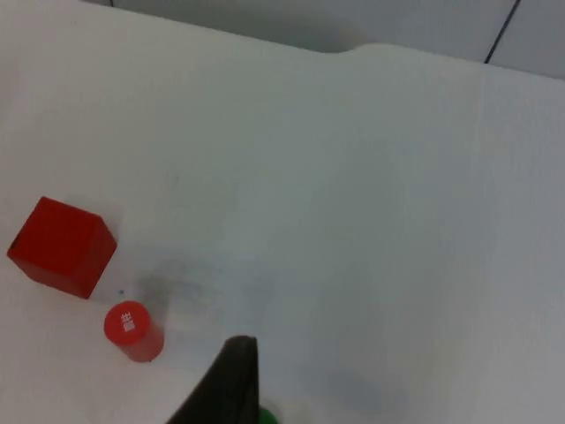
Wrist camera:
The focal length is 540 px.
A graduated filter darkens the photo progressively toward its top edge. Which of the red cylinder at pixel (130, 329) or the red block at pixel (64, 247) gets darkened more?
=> The red block
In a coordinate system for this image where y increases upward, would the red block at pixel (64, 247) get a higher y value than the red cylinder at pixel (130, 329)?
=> Yes
